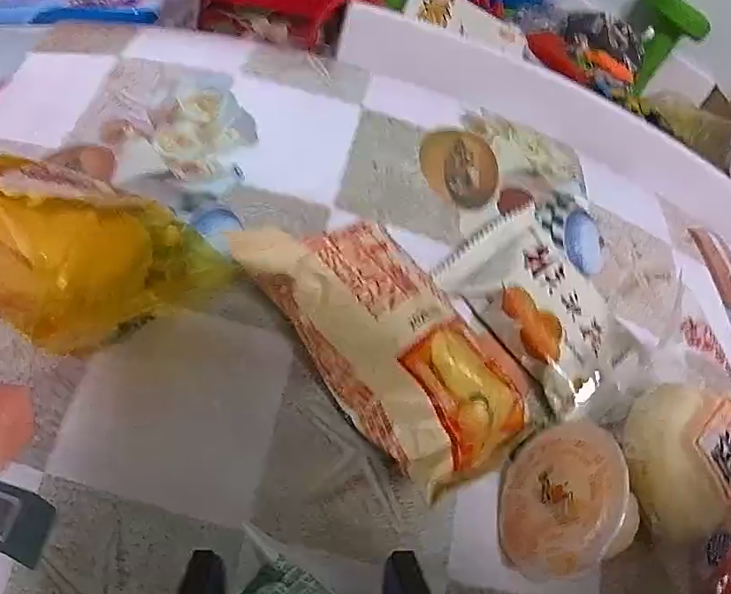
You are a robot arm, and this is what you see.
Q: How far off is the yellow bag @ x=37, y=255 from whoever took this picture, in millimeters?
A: 128 millimeters
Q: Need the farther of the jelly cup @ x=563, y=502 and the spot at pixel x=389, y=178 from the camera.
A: the spot at pixel x=389, y=178
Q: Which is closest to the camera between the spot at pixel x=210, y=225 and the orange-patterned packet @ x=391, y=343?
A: the orange-patterned packet @ x=391, y=343
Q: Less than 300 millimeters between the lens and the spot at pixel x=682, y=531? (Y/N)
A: Y
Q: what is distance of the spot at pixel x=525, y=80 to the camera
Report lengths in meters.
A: 0.310 meters
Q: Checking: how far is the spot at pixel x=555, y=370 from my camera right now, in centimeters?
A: 18.8 centimeters
